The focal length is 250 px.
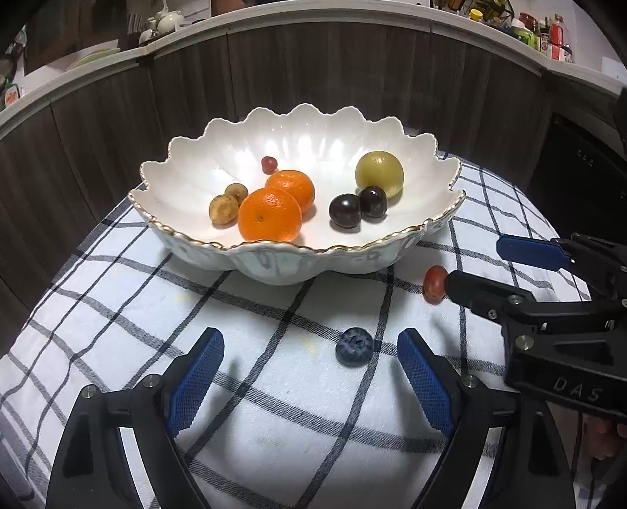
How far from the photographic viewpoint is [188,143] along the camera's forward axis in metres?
0.233

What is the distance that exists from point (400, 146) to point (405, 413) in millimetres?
253

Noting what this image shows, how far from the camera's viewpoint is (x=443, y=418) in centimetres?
5.9

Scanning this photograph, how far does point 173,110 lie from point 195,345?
39.16 inches

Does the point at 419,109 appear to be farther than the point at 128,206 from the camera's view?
Yes

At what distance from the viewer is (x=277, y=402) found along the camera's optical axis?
0.372 feet

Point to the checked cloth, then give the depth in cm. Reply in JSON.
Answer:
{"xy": [273, 413], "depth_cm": 10.9}

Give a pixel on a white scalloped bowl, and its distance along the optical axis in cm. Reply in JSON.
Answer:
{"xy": [378, 254], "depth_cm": 11.5}

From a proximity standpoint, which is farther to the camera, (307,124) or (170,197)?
(307,124)

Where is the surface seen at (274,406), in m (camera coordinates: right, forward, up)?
(-0.020, 0.112, -0.080)

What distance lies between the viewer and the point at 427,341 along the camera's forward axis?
136 millimetres

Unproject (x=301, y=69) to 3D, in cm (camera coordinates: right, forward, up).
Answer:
(-3.2, 56.5, 53.4)

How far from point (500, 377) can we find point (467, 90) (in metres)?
0.706

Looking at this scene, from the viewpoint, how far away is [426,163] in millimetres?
211

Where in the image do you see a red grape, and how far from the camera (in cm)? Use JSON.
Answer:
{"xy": [433, 285], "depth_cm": 15.4}

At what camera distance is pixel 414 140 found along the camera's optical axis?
231mm

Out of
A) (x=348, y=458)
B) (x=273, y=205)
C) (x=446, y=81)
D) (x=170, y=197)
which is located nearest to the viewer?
(x=348, y=458)

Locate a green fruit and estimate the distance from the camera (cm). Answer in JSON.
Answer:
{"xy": [379, 174], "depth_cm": 20.5}

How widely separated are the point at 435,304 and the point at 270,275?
0.115m

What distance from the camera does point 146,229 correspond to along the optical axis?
8.56 inches

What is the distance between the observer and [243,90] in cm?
64.2

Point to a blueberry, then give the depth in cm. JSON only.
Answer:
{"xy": [354, 346], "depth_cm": 12.5}
